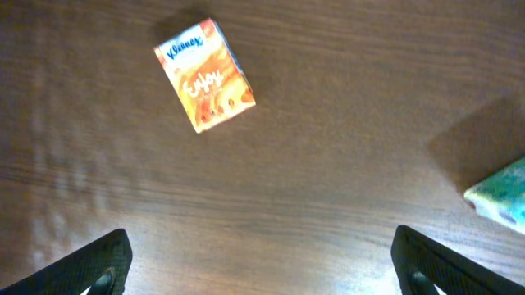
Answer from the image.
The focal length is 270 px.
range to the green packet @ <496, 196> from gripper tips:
21.1 cm.
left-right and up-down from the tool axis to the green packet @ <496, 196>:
Right by 18.0 cm, down by 5.1 cm.
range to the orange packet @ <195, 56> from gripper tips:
16.0 cm.
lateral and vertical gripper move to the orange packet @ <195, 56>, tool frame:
Left by 5.2 cm, up by 4.5 cm.
